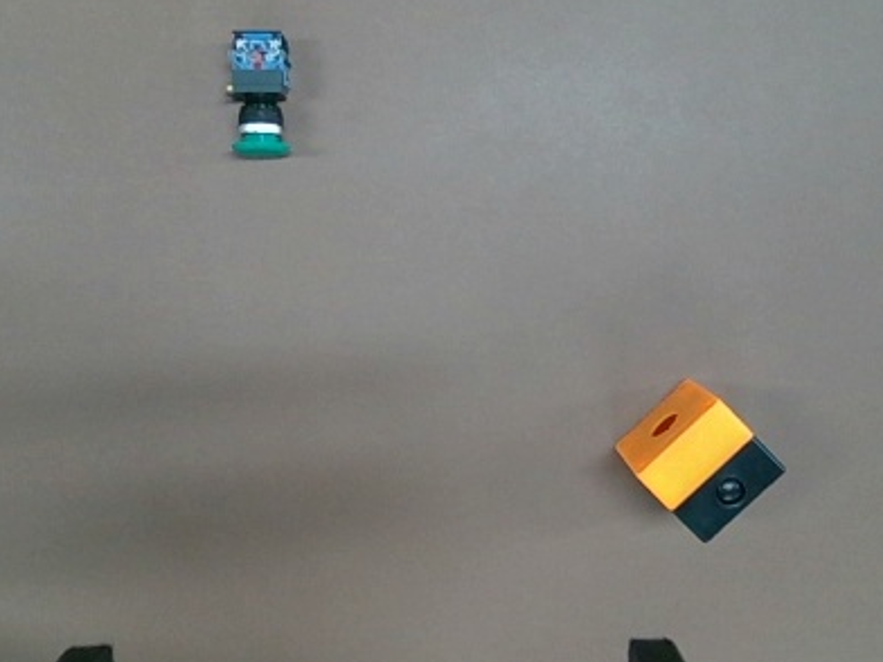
Q: What's the minimum gripper opening that fits around the orange-and-black block? (in centimeters)
A: about 8.6 cm
Q: Give me the depth of the orange-and-black block. (in centimeters)
A: about 55.1 cm
